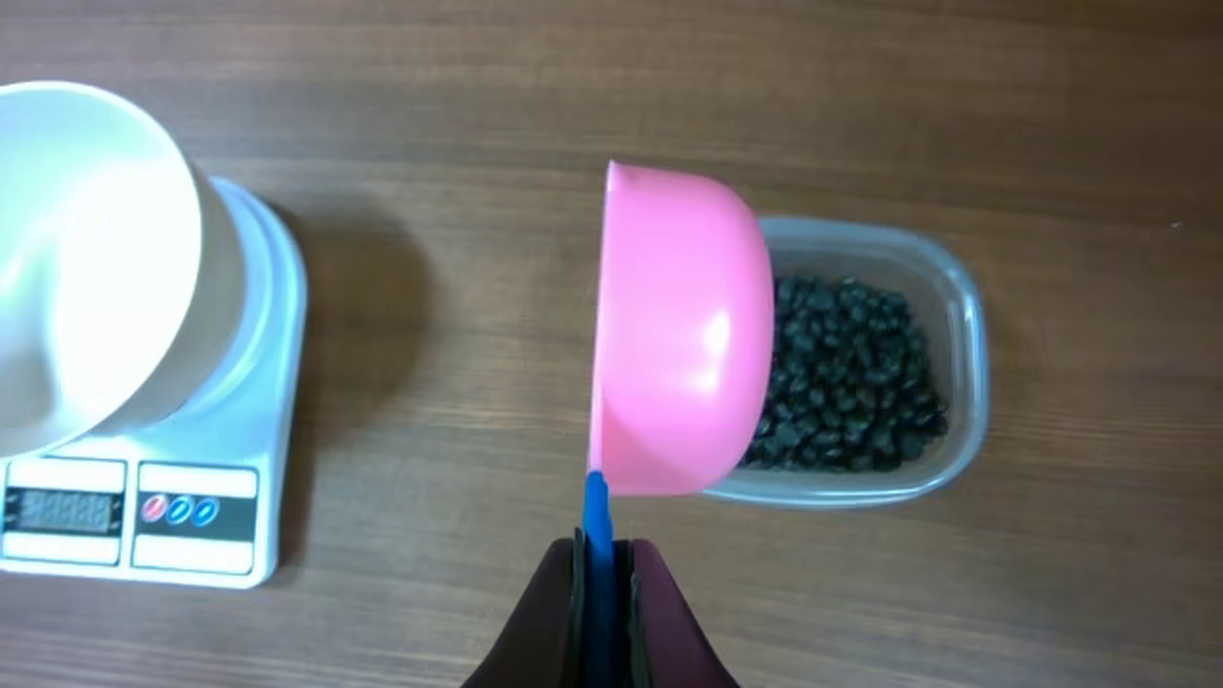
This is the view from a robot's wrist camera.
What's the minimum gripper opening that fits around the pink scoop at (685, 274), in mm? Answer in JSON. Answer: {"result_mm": 31}
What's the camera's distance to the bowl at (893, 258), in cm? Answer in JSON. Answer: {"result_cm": 27.5}
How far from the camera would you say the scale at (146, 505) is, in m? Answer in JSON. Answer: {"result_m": 0.321}
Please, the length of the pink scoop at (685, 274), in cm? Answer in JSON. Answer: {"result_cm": 5.9}
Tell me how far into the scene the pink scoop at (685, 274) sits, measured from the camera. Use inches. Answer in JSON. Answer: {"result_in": 4.2}
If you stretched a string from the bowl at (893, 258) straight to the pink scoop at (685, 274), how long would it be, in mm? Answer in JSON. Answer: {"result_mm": 206}
